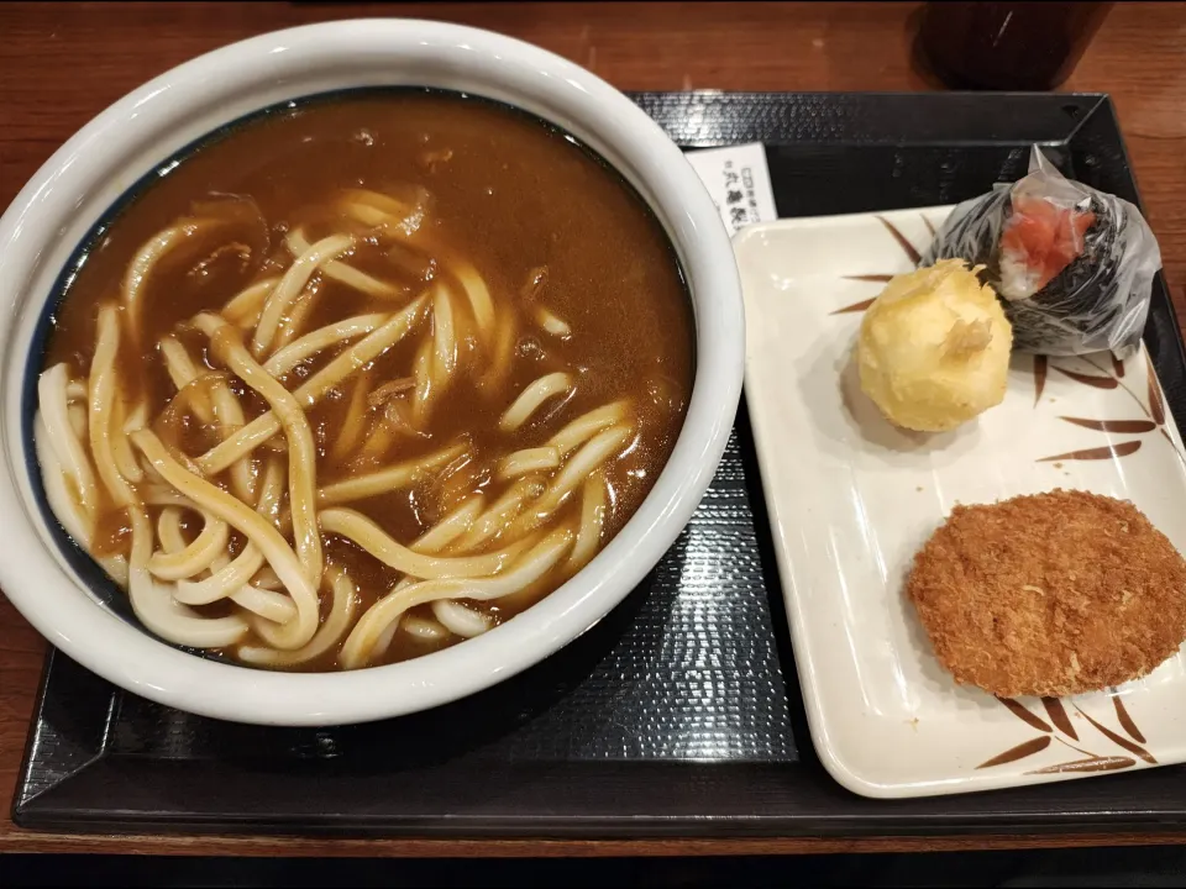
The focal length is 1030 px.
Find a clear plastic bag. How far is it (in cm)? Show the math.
Location: (1059, 262)
Edges: (963, 203), (1145, 316)
Size in the image = √((1145 − 963)² + (316 − 203)²) = 214 px
Physical size ≈ 7.7 cm
Depth = focal length × physical size ÷ size in the image = 1030 × 7.7 ÷ 214 = 37.1 cm
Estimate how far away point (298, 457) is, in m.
0.293
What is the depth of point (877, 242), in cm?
40.0
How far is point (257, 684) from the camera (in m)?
0.257
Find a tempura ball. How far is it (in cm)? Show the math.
Location: (935, 348)
Edges: (916, 430), (956, 259)
Size in the image = √((956 − 916)² + (430 − 259)²) = 176 px
Physical size ≈ 6.1 cm
Depth = focal length × physical size ÷ size in the image = 1030 × 6.1 ÷ 176 = 35.7 cm
